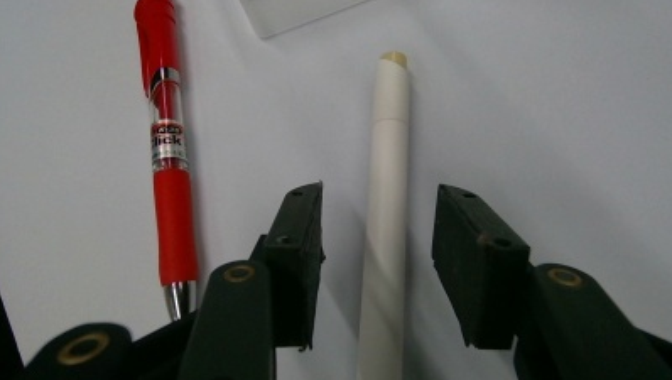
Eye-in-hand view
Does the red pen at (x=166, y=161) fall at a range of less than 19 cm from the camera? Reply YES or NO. YES
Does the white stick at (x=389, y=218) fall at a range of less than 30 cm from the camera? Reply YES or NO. YES
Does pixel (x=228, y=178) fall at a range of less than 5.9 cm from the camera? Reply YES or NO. NO
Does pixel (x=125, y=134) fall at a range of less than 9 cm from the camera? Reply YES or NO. NO
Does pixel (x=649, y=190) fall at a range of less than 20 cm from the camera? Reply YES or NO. YES
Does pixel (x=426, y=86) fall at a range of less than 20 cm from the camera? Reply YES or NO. YES
